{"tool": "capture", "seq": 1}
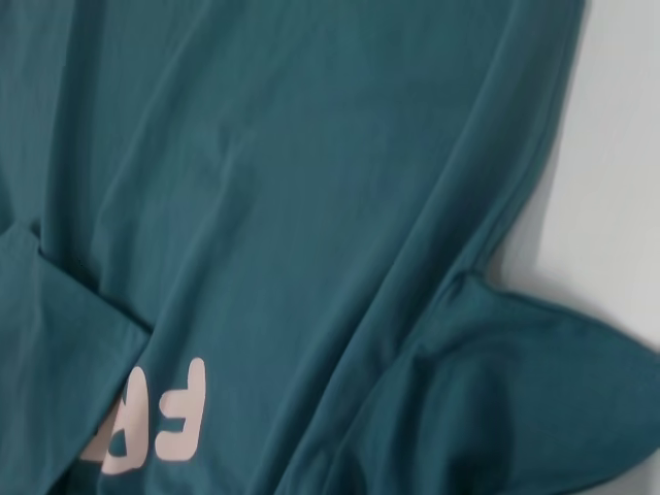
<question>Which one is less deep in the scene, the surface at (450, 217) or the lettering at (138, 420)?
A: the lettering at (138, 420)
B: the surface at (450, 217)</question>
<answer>B: the surface at (450, 217)</answer>
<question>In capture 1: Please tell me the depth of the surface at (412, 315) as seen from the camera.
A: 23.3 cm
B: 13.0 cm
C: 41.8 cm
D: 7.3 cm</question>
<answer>A: 23.3 cm</answer>
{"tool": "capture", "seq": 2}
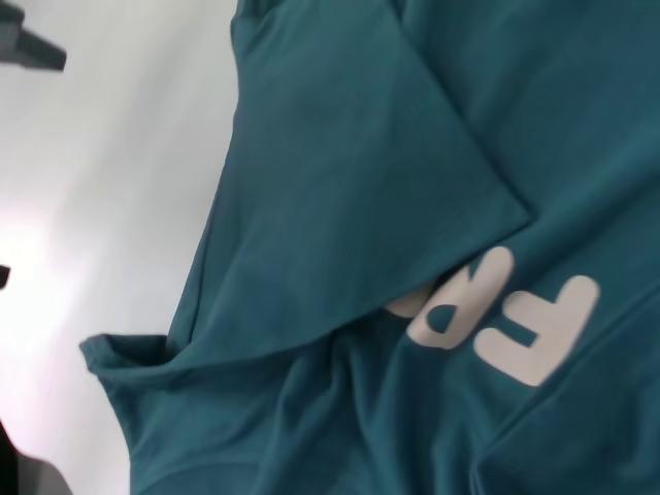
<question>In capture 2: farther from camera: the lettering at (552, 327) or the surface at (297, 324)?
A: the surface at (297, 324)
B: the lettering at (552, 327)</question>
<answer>A: the surface at (297, 324)</answer>
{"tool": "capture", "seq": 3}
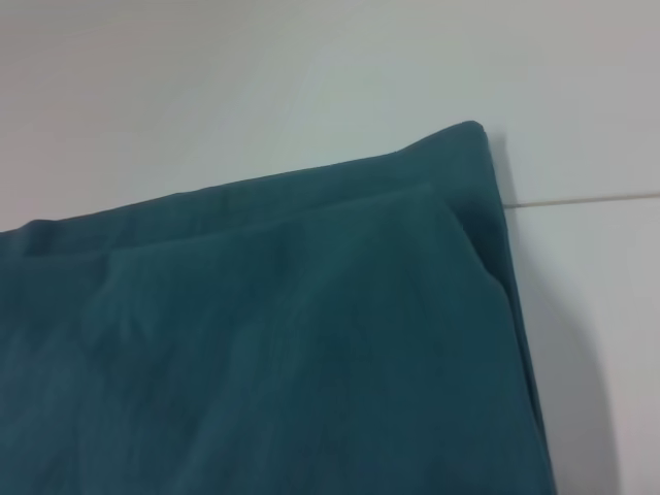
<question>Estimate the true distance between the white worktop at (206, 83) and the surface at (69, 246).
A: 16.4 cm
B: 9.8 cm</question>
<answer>A: 16.4 cm</answer>
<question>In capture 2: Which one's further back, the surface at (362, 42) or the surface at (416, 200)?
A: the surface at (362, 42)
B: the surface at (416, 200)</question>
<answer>A: the surface at (362, 42)</answer>
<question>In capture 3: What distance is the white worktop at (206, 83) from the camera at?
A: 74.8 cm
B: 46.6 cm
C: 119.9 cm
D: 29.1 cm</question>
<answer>B: 46.6 cm</answer>
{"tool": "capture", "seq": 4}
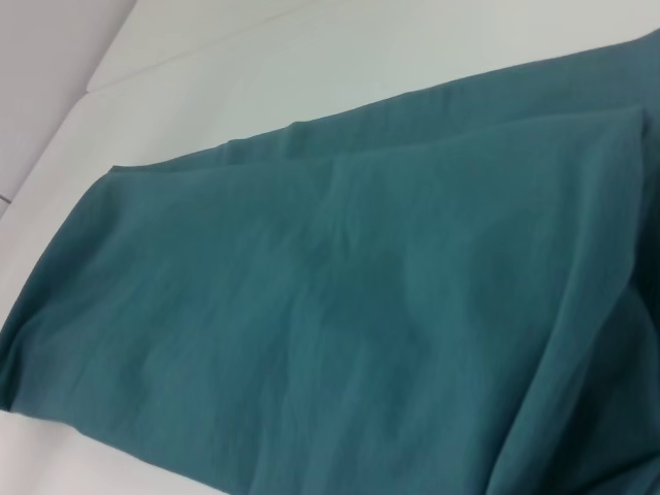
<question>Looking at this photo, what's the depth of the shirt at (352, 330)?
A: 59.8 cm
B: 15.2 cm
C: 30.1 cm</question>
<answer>C: 30.1 cm</answer>
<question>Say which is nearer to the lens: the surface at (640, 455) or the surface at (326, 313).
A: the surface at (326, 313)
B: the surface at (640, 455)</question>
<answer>B: the surface at (640, 455)</answer>
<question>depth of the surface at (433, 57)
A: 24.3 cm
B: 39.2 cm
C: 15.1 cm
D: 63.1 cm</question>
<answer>B: 39.2 cm</answer>
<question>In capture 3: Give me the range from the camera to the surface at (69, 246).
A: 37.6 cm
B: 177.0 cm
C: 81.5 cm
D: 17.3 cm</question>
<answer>A: 37.6 cm</answer>
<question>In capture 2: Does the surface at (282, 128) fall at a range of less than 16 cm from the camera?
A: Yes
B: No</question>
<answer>B: No</answer>
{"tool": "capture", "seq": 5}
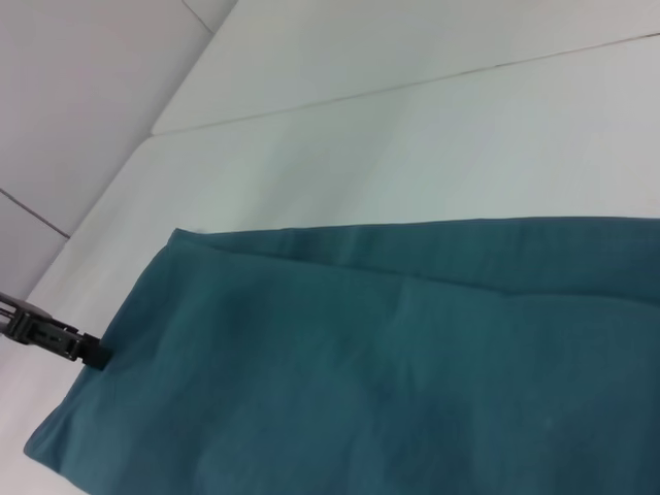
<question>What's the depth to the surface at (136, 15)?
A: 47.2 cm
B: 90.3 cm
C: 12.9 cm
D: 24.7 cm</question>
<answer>B: 90.3 cm</answer>
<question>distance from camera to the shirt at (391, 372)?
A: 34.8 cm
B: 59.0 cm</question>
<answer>A: 34.8 cm</answer>
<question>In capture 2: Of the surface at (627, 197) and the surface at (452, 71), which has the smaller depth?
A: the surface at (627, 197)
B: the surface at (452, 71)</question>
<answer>A: the surface at (627, 197)</answer>
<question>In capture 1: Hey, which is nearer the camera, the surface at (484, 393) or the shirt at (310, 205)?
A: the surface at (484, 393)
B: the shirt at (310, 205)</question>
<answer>A: the surface at (484, 393)</answer>
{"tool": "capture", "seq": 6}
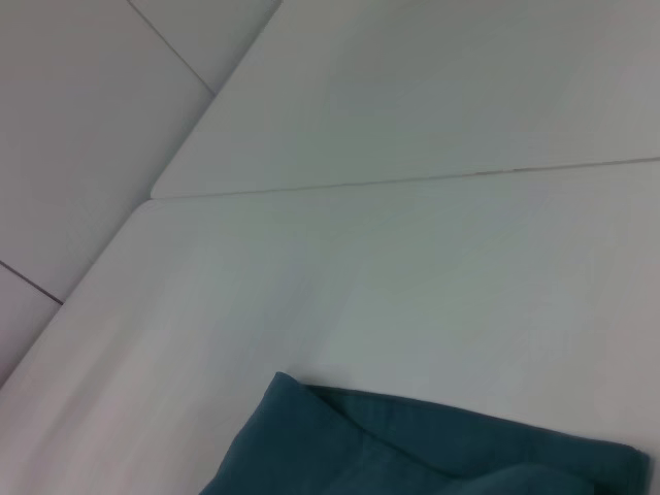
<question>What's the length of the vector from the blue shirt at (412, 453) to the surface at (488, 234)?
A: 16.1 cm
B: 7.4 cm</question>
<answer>A: 16.1 cm</answer>
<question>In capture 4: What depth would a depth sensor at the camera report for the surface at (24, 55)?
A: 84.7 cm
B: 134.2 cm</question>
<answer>A: 84.7 cm</answer>
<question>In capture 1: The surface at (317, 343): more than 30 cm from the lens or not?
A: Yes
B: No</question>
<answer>B: No</answer>
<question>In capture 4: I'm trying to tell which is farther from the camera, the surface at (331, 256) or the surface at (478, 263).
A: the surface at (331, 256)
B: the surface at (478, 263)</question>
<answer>A: the surface at (331, 256)</answer>
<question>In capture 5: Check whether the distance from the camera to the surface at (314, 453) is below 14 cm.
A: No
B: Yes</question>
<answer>A: No</answer>
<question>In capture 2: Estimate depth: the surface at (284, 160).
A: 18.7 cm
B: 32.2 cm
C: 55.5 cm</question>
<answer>B: 32.2 cm</answer>
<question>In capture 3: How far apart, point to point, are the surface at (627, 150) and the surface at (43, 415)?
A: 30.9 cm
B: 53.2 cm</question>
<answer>A: 30.9 cm</answer>
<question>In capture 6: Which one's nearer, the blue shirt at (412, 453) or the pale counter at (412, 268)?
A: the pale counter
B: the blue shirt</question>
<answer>B: the blue shirt</answer>
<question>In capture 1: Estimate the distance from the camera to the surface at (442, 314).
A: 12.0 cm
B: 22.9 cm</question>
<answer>B: 22.9 cm</answer>
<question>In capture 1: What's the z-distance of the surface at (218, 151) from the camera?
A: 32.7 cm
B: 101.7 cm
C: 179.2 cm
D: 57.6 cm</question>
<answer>A: 32.7 cm</answer>
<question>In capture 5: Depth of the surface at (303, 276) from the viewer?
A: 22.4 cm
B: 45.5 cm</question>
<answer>B: 45.5 cm</answer>
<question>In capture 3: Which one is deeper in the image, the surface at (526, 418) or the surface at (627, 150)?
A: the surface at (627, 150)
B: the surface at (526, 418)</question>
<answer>A: the surface at (627, 150)</answer>
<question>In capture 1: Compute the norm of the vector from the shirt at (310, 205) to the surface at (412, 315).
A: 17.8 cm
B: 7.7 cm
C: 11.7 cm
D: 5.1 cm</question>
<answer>B: 7.7 cm</answer>
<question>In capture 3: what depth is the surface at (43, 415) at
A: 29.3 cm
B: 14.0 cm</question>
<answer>A: 29.3 cm</answer>
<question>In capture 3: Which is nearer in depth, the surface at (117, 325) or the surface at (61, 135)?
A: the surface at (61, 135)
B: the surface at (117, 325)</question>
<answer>B: the surface at (117, 325)</answer>
